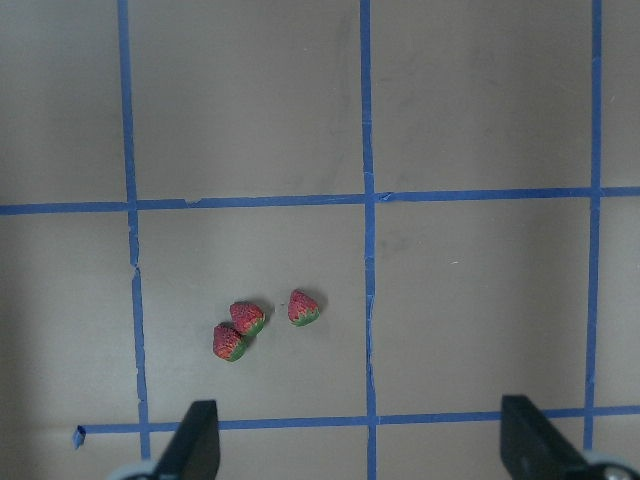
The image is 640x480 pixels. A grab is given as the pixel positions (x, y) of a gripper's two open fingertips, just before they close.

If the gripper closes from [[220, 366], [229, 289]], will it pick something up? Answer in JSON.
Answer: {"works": true}

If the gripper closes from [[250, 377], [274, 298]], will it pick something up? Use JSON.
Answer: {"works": false, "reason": "slips"}

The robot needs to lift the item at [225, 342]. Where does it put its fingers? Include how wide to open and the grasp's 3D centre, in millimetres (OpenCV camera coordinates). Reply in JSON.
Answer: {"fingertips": [[212, 313], [261, 344]], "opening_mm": 60, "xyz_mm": [-87, 91, 482]}

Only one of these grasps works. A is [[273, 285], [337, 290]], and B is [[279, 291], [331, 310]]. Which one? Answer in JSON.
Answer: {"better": "B", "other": "slips"}

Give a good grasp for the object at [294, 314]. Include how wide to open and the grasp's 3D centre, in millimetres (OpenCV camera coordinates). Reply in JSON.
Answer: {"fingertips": [[279, 305], [328, 309]], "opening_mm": 51, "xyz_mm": [-18, 68, 482]}

